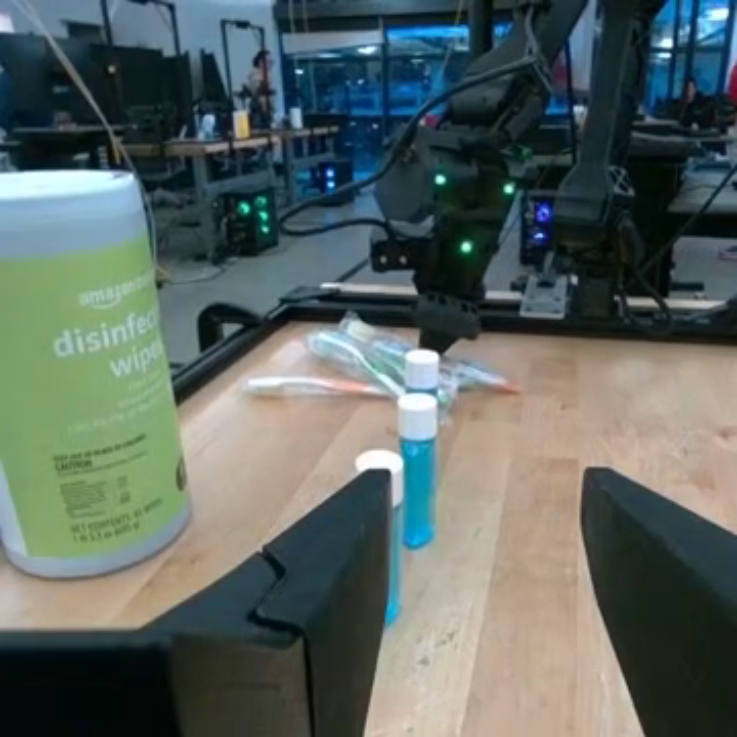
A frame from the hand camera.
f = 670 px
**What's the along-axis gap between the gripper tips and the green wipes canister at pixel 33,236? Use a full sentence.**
The forward offset of the green wipes canister at pixel 33,236 from the gripper's fingertips along the tool axis is 21.7 centimeters.

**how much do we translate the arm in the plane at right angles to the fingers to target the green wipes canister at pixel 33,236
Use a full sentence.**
Getting the TCP in line with the green wipes canister at pixel 33,236 takes 19.5 centimeters to the left and 1.1 centimeters up.

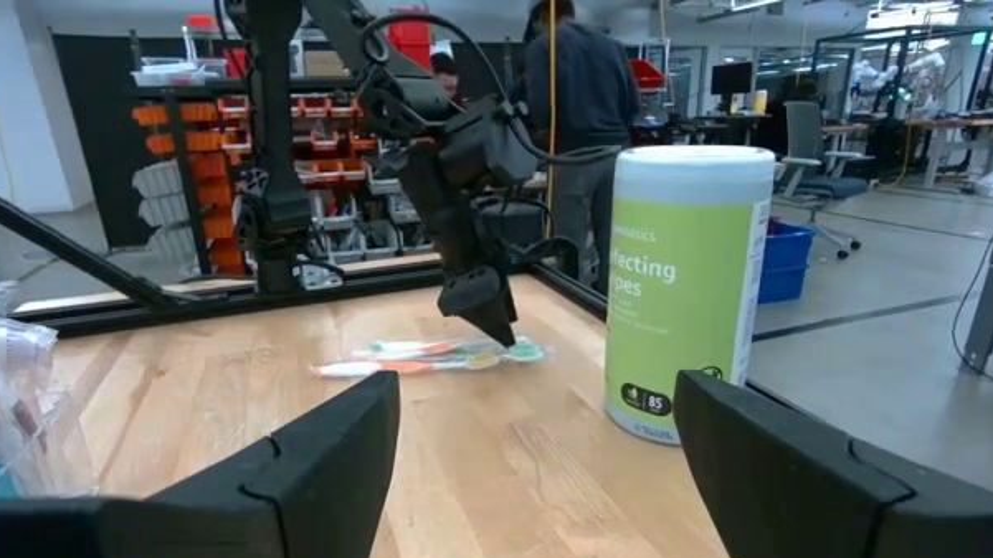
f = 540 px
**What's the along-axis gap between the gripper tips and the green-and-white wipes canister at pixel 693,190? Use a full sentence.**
The forward offset of the green-and-white wipes canister at pixel 693,190 from the gripper's fingertips along the tool axis is 24.4 centimeters.

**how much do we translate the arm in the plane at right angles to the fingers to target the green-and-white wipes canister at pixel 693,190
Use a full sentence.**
Getting the TCP in line with the green-and-white wipes canister at pixel 693,190 takes 12.2 centimeters to the right and 0.3 centimeters up.

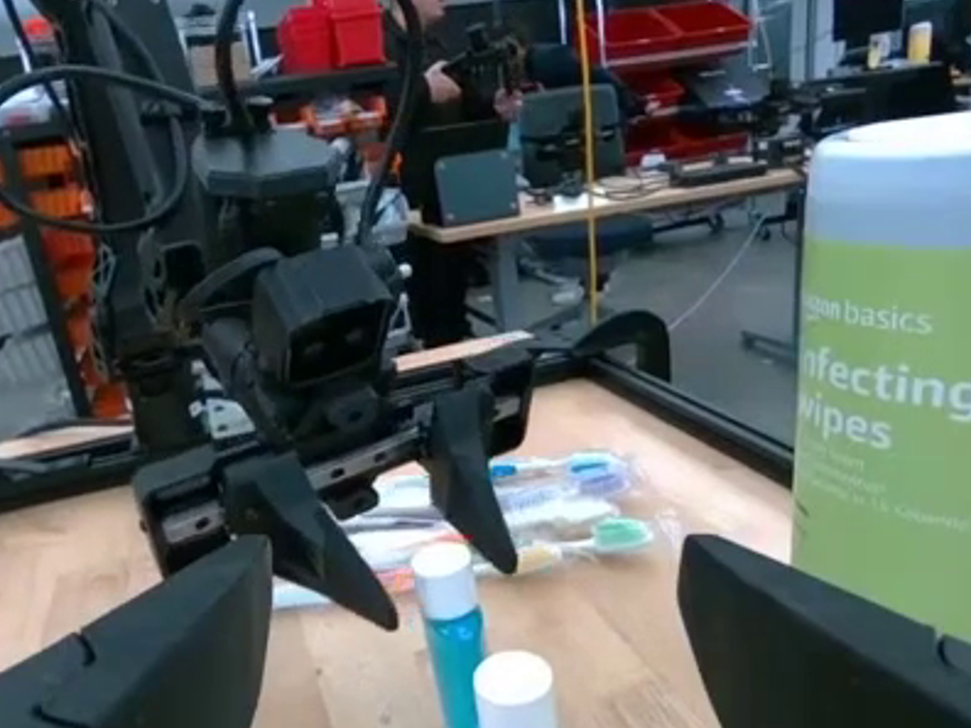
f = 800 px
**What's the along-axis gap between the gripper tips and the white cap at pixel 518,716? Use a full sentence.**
The forward offset of the white cap at pixel 518,716 from the gripper's fingertips along the tool axis is 8.3 centimeters.

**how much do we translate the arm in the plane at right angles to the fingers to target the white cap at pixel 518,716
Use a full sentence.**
Getting the TCP in line with the white cap at pixel 518,716 takes 2.4 centimeters to the right and 9.6 centimeters down.

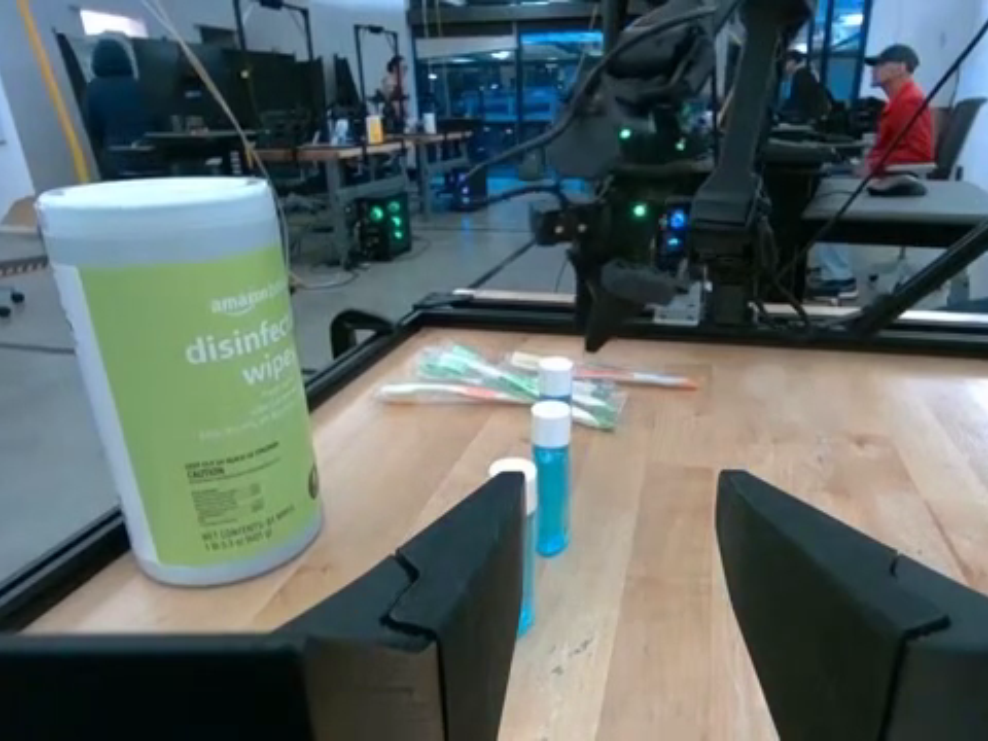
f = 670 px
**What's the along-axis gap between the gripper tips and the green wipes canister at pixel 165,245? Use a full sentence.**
The forward offset of the green wipes canister at pixel 165,245 from the gripper's fingertips along the tool axis is 21.6 centimeters.

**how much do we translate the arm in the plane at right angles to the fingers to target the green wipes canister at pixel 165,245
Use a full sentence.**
Getting the TCP in line with the green wipes canister at pixel 165,245 takes 19.5 centimeters to the left and 0.7 centimeters up.

